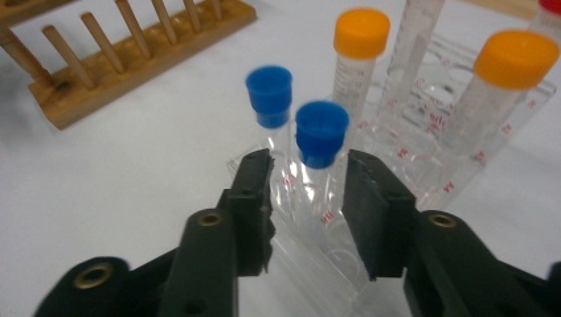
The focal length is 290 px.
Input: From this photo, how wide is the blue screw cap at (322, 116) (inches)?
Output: 0.6
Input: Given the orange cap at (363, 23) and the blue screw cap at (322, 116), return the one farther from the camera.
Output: orange cap
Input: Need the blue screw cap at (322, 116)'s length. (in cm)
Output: 2.0
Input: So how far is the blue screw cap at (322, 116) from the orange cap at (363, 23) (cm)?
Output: 4.9
